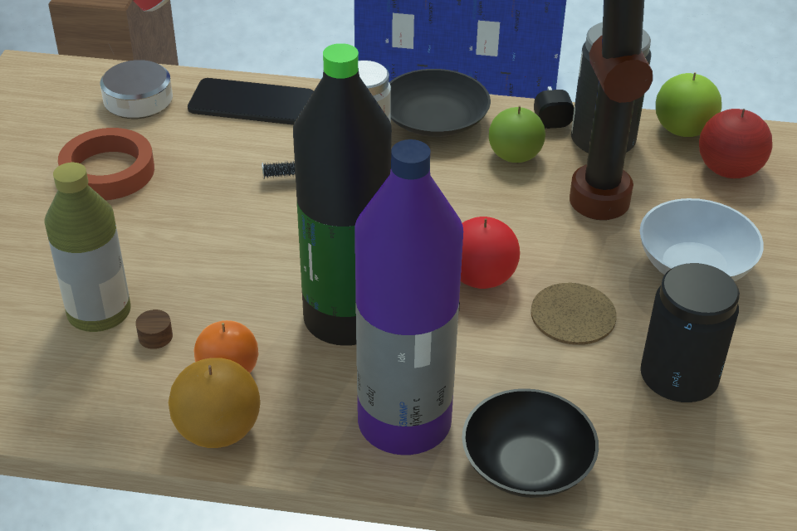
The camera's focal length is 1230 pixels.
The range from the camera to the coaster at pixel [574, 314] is one hundred twenty-five centimetres.
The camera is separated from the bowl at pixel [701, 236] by one hundred thirty-three centimetres.
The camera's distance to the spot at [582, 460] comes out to one hundred nine centimetres.
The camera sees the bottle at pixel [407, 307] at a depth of ninety-nine centimetres.
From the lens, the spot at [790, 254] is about one hundred thirty-three centimetres away.
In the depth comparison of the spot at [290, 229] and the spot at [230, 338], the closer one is the spot at [230, 338].
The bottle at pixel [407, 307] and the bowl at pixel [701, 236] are forty-seven centimetres apart.
